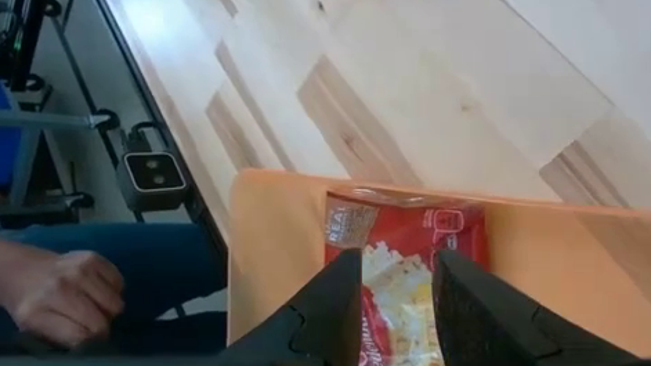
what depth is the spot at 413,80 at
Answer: 9.9in
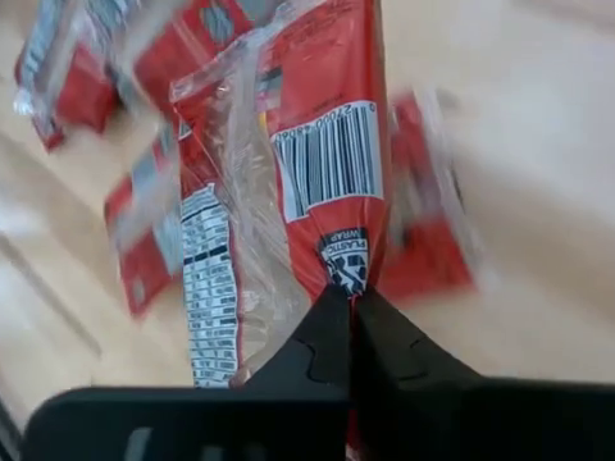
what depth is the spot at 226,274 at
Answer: 5.9in
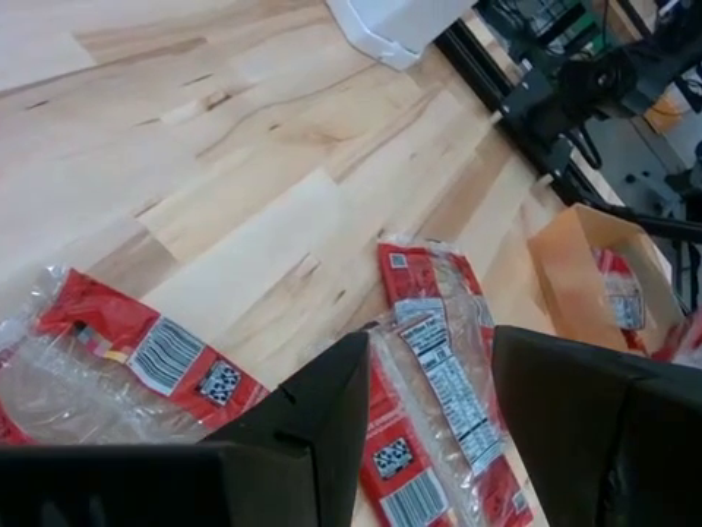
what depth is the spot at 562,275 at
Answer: 19.4in
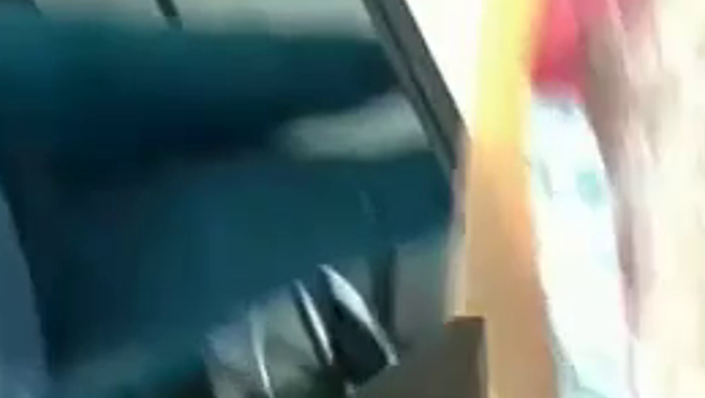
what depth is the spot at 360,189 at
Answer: 36.5in
